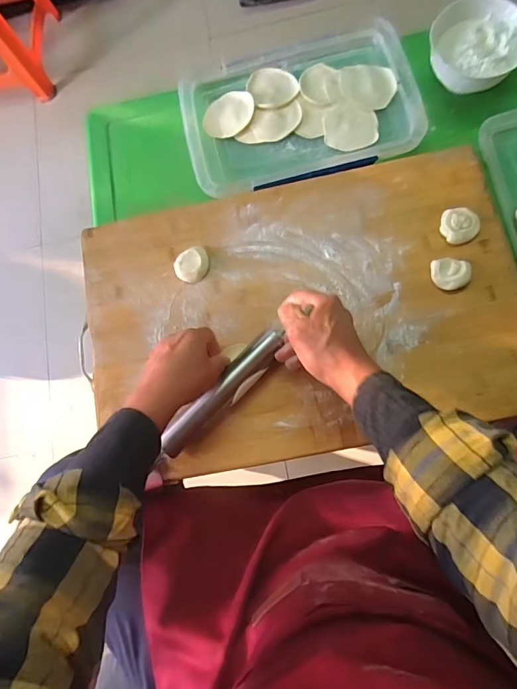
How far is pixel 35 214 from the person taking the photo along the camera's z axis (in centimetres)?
127.2

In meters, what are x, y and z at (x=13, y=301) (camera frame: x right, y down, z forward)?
(-0.750, -0.133, 1.290)

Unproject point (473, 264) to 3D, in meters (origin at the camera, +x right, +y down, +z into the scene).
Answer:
(0.291, -0.108, 0.570)

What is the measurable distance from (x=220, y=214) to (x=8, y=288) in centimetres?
96.9

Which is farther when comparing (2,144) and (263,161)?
(2,144)

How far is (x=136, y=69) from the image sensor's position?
1.316 meters

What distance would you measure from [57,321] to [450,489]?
3.797 ft

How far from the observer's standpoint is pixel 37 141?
1281 mm

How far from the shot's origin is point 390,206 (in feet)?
1.936

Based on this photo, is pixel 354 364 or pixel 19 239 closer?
pixel 354 364

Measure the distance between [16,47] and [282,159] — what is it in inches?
42.73

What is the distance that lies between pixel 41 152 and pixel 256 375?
1162mm

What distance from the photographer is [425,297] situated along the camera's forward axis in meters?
0.564

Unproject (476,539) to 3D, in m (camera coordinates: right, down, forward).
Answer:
(0.155, 0.138, 0.298)

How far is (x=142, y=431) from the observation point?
392 millimetres

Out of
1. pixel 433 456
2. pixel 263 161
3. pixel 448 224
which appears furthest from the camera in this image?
pixel 263 161

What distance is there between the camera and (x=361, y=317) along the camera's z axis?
567mm

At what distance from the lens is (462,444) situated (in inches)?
12.95

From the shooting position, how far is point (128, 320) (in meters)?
0.595

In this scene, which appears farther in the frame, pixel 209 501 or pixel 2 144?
pixel 2 144

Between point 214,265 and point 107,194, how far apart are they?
23.8 cm

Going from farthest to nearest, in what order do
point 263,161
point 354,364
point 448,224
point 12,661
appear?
point 263,161
point 448,224
point 354,364
point 12,661

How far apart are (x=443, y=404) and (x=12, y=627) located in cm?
48.9
